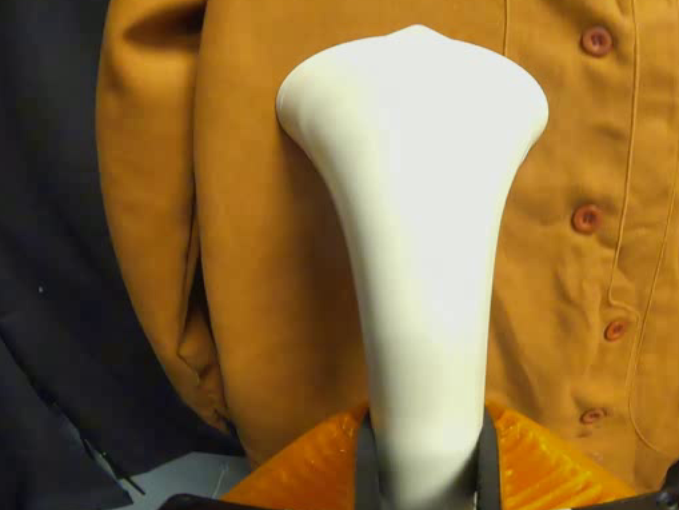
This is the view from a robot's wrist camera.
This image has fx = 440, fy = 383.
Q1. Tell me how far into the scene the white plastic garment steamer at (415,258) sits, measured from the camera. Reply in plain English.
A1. In this image, the depth of the white plastic garment steamer at (415,258) is roughly 110 millimeters.

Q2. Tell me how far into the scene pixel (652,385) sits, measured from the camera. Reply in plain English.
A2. In this image, the depth of pixel (652,385) is roughly 207 millimeters.

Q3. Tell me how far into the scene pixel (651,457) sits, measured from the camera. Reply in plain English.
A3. In this image, the depth of pixel (651,457) is roughly 221 millimeters.

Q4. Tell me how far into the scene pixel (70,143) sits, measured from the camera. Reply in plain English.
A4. In this image, the depth of pixel (70,143) is roughly 552 millimeters.

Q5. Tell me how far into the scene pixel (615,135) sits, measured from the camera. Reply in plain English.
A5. In this image, the depth of pixel (615,135) is roughly 159 millimeters.

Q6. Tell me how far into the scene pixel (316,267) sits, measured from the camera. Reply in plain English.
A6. In this image, the depth of pixel (316,267) is roughly 190 millimeters.

